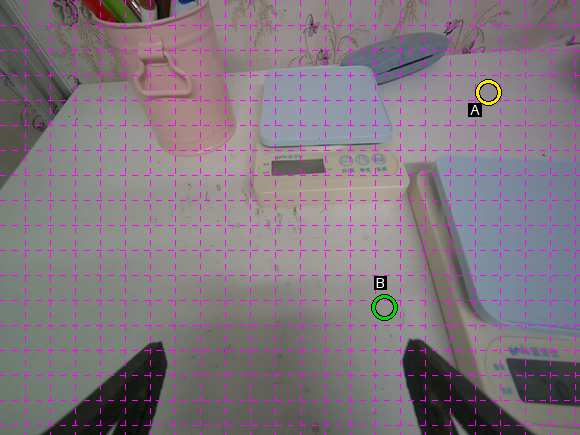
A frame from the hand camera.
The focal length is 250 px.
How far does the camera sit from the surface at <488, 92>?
12.4 inches
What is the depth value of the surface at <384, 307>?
6.6 inches
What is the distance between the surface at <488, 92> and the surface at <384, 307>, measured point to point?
12.4 inches
